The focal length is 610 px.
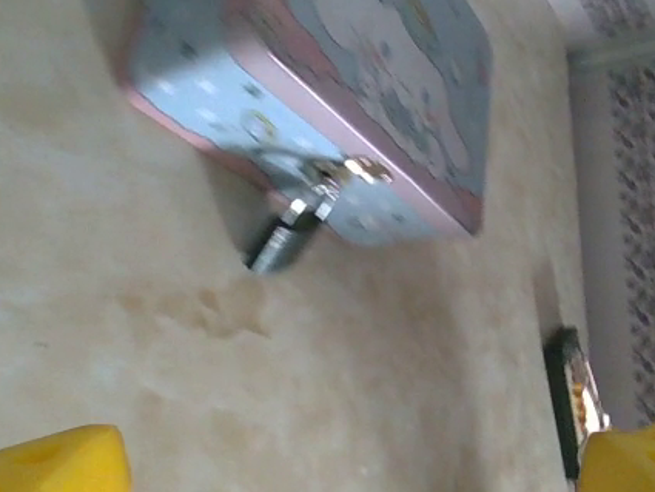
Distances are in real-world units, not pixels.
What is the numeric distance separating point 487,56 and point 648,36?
23.36 inches

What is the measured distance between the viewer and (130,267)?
22.7cm

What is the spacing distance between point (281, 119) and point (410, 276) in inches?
7.60

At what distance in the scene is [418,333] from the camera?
39.5cm

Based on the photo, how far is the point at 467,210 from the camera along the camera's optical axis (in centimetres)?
29.5

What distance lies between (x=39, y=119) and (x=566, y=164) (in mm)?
659

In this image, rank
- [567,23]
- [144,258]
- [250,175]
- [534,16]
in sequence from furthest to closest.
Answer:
[567,23] > [534,16] > [250,175] > [144,258]

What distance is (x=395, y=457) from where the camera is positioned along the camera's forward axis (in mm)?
356

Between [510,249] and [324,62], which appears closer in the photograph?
[324,62]

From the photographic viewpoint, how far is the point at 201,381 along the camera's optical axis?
0.247 m

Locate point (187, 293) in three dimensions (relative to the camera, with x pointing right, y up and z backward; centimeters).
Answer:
(-5.6, -1.9, -24.6)

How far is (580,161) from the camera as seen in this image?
84.2 cm

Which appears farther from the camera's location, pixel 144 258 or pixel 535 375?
pixel 535 375

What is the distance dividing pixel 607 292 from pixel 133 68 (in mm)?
728

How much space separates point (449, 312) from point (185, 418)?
24.3 cm

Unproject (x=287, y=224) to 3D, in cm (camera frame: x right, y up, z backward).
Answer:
(-1.7, 0.9, -25.9)

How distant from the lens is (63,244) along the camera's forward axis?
0.207m

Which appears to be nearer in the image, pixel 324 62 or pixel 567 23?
pixel 324 62

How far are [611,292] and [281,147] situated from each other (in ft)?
2.224

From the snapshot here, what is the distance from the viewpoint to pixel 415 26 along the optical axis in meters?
0.270

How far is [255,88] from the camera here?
210 millimetres

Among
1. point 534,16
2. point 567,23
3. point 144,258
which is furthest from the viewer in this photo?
point 567,23

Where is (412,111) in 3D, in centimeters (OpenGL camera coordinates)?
(3.7, 5.8, -26.0)
